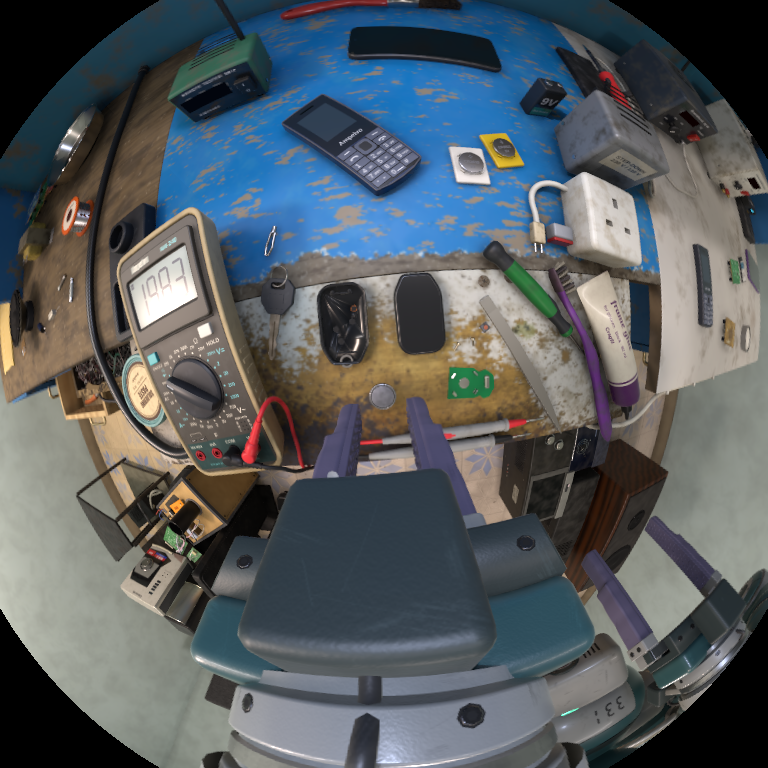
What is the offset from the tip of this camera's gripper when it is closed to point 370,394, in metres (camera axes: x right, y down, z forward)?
(-0.010, -0.010, 0.028)

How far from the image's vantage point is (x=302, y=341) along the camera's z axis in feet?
0.620

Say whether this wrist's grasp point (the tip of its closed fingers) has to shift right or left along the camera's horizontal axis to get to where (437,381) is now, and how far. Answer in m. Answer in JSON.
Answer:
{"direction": "right", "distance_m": 0.040}

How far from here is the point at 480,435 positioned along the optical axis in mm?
208

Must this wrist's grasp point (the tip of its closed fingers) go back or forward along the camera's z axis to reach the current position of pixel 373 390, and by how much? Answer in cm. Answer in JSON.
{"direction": "forward", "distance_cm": 2.7}

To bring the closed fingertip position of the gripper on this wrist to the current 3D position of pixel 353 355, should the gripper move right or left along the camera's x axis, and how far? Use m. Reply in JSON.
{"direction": "left", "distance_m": 0.022}

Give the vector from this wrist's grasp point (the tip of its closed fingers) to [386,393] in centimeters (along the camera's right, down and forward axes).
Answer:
(0.2, -1.1, 2.8)

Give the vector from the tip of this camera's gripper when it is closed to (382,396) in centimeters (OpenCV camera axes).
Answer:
(-0.1, -0.9, 2.8)

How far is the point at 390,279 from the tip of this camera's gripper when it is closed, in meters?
0.092

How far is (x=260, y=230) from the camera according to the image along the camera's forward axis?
16.6cm

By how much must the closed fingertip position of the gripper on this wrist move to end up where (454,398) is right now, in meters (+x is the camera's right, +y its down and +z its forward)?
(0.054, -0.007, 0.031)

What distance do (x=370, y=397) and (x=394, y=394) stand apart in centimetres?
1.8

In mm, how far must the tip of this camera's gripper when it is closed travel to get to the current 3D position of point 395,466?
962

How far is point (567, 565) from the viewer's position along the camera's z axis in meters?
1.025

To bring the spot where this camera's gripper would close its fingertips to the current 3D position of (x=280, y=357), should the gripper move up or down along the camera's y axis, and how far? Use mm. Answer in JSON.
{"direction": "up", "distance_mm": 38}

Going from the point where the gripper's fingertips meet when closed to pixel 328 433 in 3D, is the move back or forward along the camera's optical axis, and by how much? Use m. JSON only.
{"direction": "forward", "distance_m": 0.040}

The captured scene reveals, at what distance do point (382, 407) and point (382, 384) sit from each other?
1.8 cm

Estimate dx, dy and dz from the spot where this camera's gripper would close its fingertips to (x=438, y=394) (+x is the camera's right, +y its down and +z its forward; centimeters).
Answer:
(4.1, -1.0, 3.1)

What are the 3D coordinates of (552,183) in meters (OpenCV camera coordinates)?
(0.136, -0.161, 0.142)

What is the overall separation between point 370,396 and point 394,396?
0.018 meters
